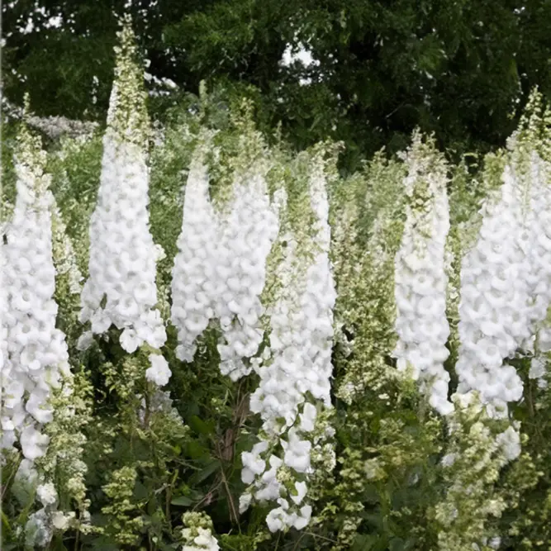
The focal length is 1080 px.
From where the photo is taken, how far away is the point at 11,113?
1448cm

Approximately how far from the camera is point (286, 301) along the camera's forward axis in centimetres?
369

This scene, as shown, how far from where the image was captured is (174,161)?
332 inches

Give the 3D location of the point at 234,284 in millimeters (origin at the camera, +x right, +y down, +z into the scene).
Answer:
(-170, 37, 4453)

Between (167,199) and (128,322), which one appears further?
(167,199)

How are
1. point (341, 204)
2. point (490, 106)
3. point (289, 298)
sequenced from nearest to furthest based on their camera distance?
point (289, 298), point (341, 204), point (490, 106)

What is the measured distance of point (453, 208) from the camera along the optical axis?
26.7ft

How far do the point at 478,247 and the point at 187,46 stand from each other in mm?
10395

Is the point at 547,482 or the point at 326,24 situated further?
the point at 326,24

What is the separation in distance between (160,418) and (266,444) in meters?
0.49

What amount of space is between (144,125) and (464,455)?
198 centimetres

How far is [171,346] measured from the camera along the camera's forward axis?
16.3ft

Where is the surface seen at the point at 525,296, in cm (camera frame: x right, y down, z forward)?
(98, 8, 427)

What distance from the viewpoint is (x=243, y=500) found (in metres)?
3.76

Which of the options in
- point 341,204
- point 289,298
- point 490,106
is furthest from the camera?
point 490,106

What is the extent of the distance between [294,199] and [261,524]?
57.9 inches

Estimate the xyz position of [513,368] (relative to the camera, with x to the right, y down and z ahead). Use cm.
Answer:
(88, 35, 403)

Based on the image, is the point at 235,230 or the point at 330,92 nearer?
the point at 235,230

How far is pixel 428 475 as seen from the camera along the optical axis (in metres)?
3.57

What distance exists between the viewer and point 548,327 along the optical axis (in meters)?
4.20

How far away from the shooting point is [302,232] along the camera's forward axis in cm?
369

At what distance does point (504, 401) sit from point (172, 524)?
4.35ft

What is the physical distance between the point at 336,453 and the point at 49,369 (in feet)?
3.84
